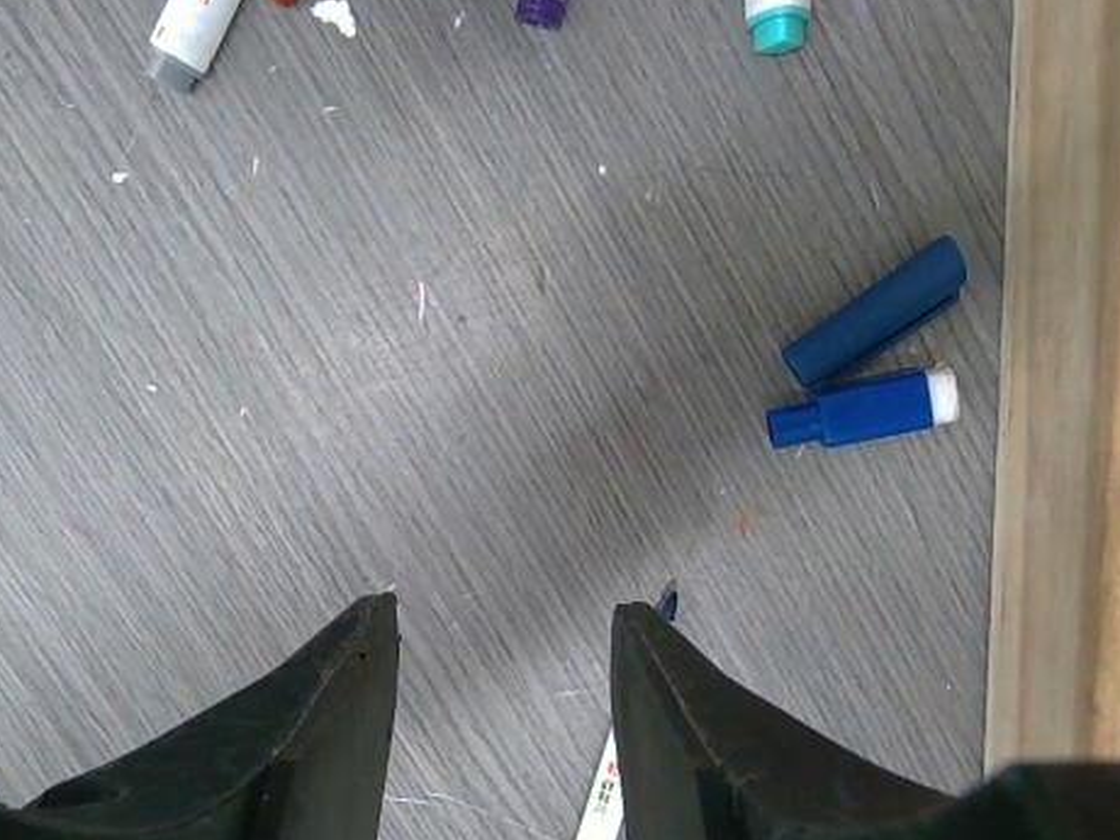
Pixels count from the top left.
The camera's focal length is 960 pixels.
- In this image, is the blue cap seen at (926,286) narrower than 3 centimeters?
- yes
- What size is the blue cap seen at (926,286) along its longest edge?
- 4.1 centimeters
